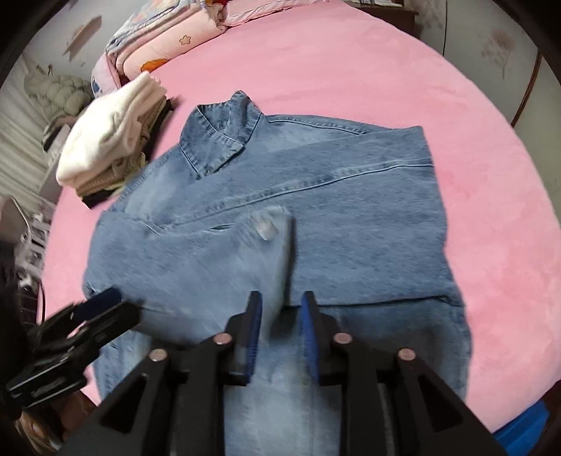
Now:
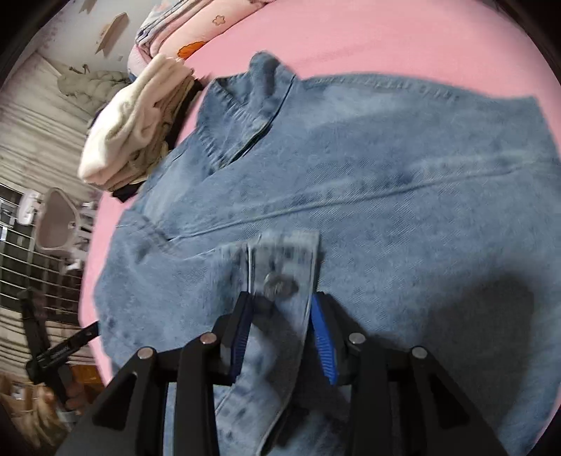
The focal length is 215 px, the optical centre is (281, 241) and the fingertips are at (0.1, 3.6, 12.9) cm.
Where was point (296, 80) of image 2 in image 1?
[262, 117]
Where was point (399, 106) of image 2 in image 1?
[328, 138]
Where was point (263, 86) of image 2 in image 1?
[240, 119]
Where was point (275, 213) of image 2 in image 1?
[253, 201]
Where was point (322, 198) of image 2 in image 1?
[282, 190]
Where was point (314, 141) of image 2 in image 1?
[277, 159]
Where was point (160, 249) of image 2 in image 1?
[158, 233]
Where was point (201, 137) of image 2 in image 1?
[185, 151]
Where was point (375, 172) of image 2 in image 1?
[312, 175]
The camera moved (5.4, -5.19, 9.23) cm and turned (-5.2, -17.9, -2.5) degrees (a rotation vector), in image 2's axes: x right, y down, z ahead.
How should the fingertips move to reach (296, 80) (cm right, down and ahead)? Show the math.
Match in image 1: (262, 117)
Lens distortion: too large to triangulate
Depth by eye ≈ 18.5 cm
Right of the camera ≈ 1.6 cm
Down from the camera ≈ -17.5 cm
From the fingertips = (right, down, depth) − fingertips = (1.6, -17.5, 18.5) − (0.1, 3.6, 12.9) = (1.5, -21.1, 5.6) cm
Is that point where the fingertips would close? no
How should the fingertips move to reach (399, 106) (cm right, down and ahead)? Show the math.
Match in image 1: (328, 138)
Lens distortion: too large to triangulate
Depth by eye ≈ 12.0 cm
Right of the camera ≈ 9.0 cm
Down from the camera ≈ -10.2 cm
From the fingertips = (right, down, depth) − fingertips = (9.0, -10.2, 12.0) − (0.1, 3.6, 12.9) = (8.9, -13.8, -0.9) cm
Is that point where the fingertips would close? no
